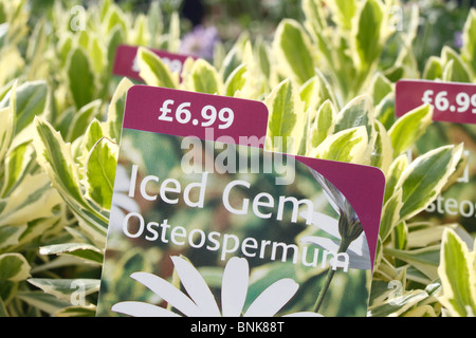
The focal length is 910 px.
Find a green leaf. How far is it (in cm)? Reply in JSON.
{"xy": [67, 177], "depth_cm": 32.1}
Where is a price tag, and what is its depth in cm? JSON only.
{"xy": [231, 217], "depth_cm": 30.4}
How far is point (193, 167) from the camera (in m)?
0.304
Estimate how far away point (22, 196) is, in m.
0.356
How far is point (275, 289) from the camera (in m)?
0.300
